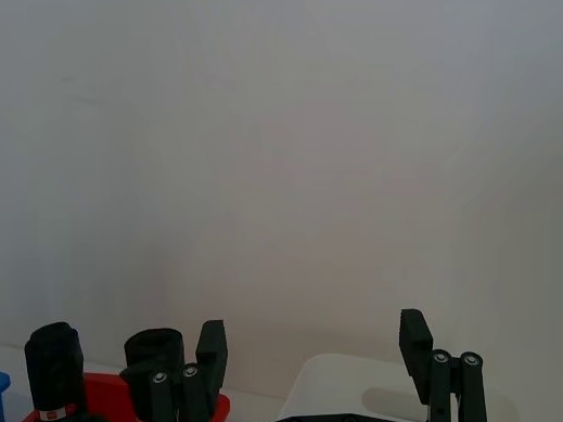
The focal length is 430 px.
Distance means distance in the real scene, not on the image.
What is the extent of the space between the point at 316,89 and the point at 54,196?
354 millimetres

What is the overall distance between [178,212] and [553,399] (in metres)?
0.460

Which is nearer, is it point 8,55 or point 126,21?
point 126,21

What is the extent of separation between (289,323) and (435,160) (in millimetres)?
251

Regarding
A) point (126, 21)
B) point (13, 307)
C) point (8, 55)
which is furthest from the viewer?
point (13, 307)

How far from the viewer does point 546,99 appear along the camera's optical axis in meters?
0.368

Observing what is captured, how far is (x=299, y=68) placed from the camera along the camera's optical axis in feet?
1.376

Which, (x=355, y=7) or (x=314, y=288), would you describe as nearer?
(x=355, y=7)

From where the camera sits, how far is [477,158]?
39.8 cm

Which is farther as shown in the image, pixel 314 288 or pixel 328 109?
pixel 314 288

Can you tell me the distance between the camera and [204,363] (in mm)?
150

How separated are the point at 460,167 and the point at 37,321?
0.583 metres

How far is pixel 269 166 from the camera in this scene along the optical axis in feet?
1.501

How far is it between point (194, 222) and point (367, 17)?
0.288 meters

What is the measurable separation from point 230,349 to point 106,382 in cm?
14.3

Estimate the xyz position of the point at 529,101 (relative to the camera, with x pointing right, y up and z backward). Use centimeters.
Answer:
(22.6, 10.0, -37.2)

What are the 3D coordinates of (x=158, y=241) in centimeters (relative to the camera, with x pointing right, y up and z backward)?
(-14.6, -3.6, -52.2)

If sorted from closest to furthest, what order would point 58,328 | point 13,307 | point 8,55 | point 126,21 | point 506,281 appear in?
point 58,328 < point 506,281 < point 126,21 < point 8,55 < point 13,307

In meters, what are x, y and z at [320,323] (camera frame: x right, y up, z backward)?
(0.046, -0.130, -0.496)

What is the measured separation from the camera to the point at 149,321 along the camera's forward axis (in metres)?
0.560

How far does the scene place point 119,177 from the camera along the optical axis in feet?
1.676

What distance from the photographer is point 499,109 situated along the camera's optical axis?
0.380 metres

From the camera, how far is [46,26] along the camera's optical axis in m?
0.481
